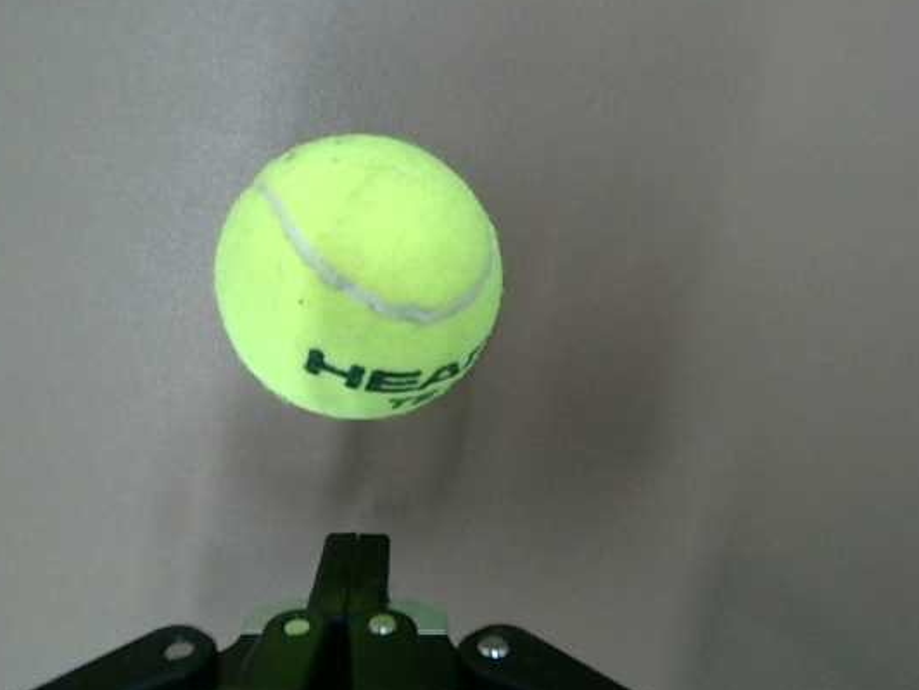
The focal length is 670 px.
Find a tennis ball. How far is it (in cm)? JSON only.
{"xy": [360, 272], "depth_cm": 13.1}
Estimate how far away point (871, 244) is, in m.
0.19
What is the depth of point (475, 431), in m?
0.19
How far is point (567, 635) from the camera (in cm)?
20.2
